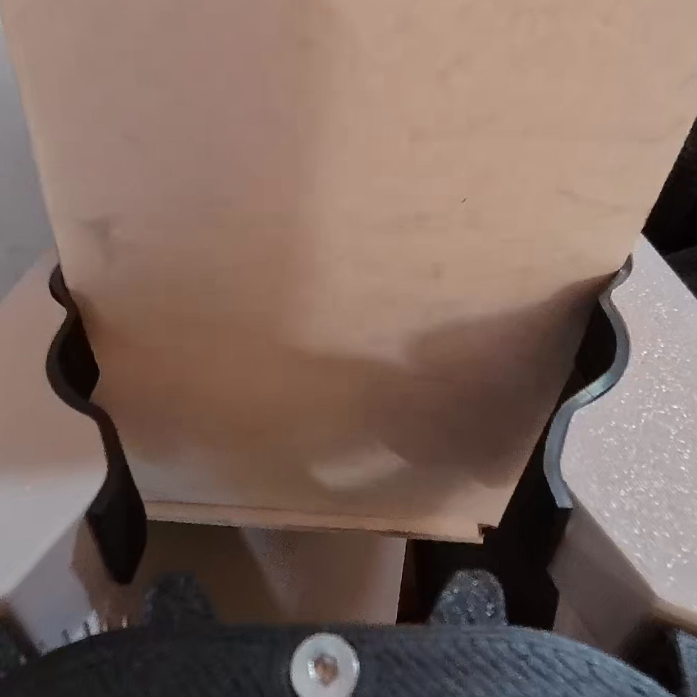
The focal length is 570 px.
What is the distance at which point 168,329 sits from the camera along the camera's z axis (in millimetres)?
108

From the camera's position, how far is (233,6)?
2.75 inches

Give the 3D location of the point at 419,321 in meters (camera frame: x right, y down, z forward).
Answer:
(0.013, -0.006, 0.109)

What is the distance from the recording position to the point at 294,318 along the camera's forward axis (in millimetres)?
107

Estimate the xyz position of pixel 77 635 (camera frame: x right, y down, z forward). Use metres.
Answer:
(-0.032, 0.033, 0.072)

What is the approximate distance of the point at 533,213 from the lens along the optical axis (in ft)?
0.31

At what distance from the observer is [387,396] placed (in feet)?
0.41

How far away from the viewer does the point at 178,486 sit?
0.476 ft

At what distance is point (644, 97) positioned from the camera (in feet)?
0.26

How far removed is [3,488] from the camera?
2.81 inches

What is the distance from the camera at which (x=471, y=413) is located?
128mm

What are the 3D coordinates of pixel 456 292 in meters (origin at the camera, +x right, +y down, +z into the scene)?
(0.019, -0.011, 0.104)
